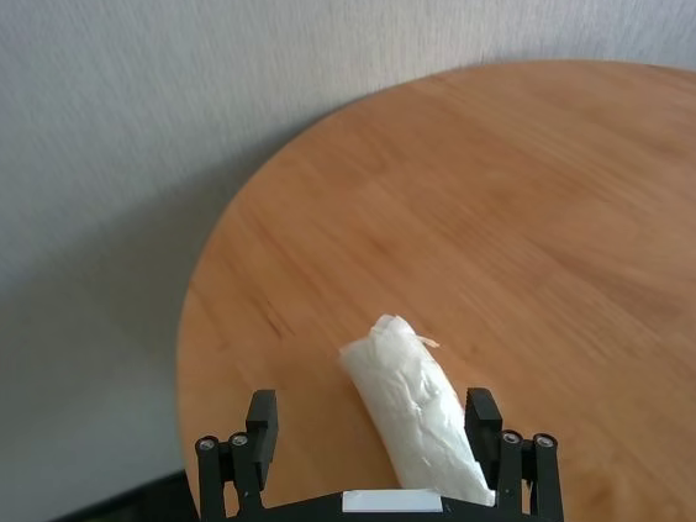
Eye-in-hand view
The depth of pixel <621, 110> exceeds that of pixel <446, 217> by 0.07m.
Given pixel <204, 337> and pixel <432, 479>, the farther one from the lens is pixel <204, 337>.
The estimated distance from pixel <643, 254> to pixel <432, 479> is 0.23m.
